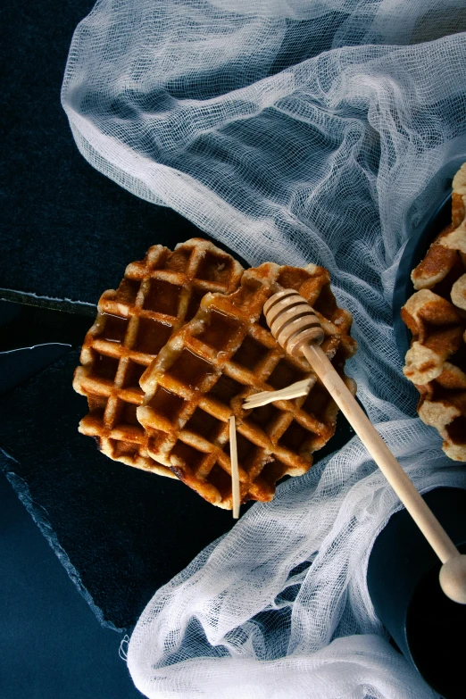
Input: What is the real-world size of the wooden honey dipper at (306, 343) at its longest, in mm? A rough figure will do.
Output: 151
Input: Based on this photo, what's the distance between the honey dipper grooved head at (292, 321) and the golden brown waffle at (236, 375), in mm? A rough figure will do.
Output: 47
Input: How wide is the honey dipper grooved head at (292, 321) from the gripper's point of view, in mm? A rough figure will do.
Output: 26
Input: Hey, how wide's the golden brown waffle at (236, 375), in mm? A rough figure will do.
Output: 89
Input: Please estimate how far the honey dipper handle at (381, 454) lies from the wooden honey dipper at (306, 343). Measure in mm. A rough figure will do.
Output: 60
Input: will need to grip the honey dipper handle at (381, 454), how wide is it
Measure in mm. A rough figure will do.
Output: 7
